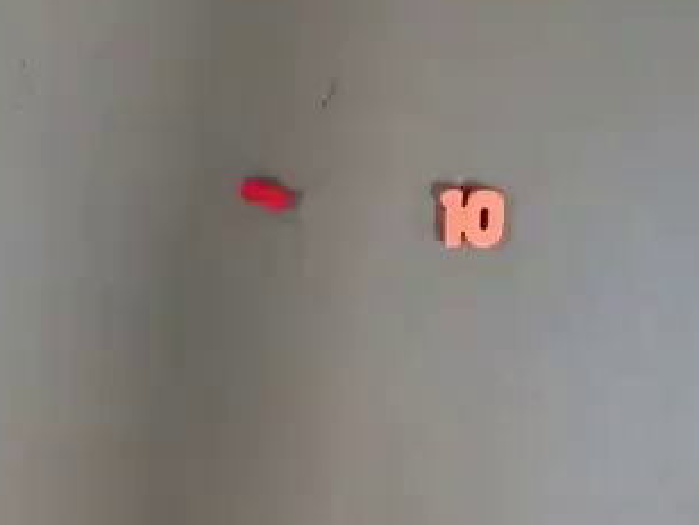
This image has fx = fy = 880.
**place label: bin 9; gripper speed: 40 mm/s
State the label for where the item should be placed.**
Bin 9

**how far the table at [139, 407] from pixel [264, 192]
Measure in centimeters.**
17.5

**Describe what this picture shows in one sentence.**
A small red object and an orange piece shaped like the number 10 lie apart on a plain grey surface.

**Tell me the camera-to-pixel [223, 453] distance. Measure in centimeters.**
60.9

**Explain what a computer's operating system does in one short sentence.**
It manages the computer's hardware and lets programs run on it.

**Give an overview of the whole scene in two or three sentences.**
A plain grey surface fills the view and is mostly empty. A small red piece lies left of centre, and an orange number 10 sits to the right of it. A thin dark curved mark or strand is visible above them.

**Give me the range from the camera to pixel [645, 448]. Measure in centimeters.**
61.5

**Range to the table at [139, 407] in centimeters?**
60.0

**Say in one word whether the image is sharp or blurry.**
Blurry

